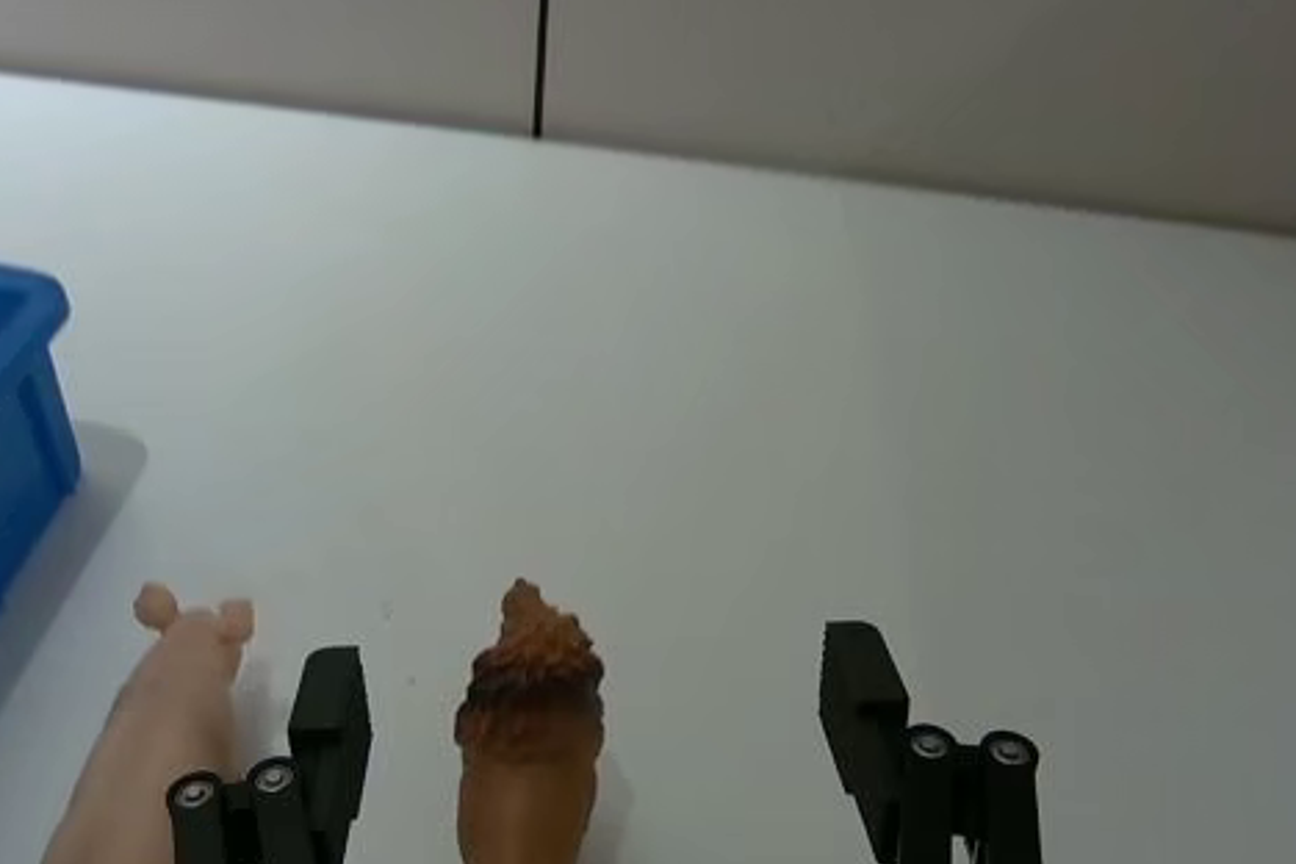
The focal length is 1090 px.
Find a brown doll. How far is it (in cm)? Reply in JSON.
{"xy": [533, 713], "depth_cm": 24.0}
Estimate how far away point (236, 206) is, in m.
0.492
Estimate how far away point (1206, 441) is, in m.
0.415
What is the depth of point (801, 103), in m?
0.528
